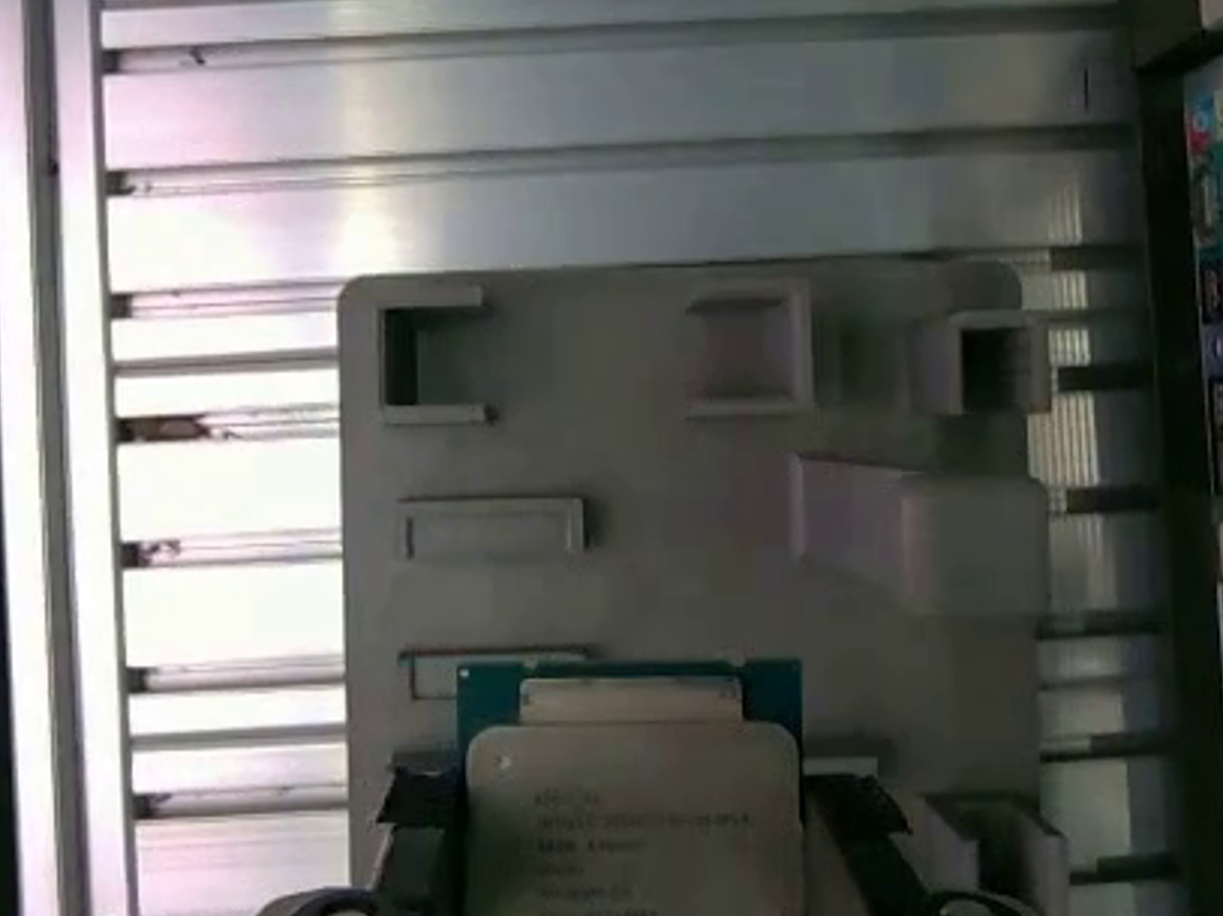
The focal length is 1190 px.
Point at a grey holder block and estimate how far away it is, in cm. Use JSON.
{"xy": [957, 542], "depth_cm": 23.6}
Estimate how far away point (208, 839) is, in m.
0.375
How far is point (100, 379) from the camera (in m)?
0.378
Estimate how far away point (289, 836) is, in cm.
37.5
